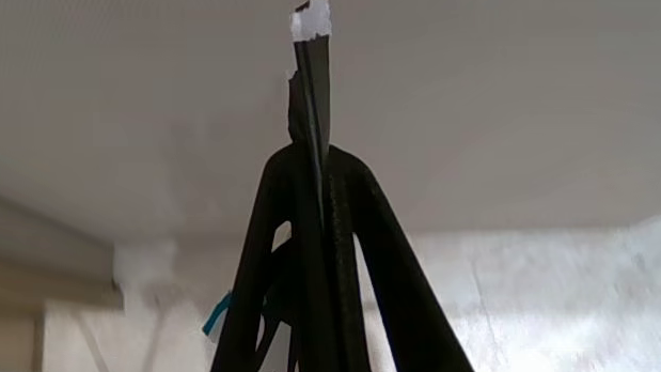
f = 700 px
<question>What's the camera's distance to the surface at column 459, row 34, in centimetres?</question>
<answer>The camera is 20.5 centimetres from the surface at column 459, row 34.</answer>
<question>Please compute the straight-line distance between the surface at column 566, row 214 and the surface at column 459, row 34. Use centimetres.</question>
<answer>Somewhere around 29.9 centimetres.</answer>
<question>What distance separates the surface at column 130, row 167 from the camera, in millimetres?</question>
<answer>About 318 millimetres.</answer>
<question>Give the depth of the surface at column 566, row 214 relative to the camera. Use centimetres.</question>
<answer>The surface at column 566, row 214 sits about 47.4 centimetres away.</answer>
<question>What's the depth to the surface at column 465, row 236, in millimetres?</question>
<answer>It's about 556 millimetres away.</answer>
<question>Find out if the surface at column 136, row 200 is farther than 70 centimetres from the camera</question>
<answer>No.</answer>
